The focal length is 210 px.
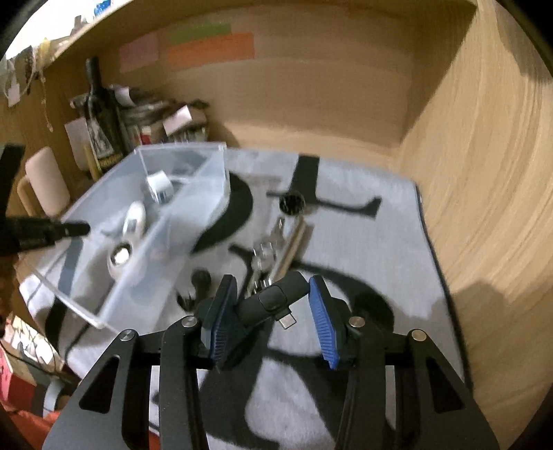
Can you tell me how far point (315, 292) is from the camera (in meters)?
0.10

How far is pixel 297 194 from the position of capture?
270 mm

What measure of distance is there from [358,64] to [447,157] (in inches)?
9.56

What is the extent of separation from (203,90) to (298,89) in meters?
0.21

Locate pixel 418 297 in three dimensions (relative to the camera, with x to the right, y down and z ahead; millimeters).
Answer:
(156, 73, 178)

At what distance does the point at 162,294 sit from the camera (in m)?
0.18

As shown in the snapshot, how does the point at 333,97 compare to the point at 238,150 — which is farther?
the point at 238,150

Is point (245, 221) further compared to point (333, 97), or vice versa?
point (333, 97)

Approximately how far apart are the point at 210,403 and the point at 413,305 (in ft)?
0.68

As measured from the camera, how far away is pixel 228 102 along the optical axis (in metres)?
0.40

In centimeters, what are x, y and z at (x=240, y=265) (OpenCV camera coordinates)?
(-3.3, 3.8, 21.9)

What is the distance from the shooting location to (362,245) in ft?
0.78

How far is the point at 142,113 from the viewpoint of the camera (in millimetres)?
325

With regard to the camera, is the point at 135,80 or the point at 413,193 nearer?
the point at 413,193

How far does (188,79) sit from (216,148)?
272mm

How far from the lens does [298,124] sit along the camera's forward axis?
40.4cm

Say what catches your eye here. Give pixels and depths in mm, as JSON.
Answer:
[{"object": "black USB adapter", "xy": [273, 301], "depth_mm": 109}]

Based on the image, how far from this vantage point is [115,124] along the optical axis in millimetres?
302
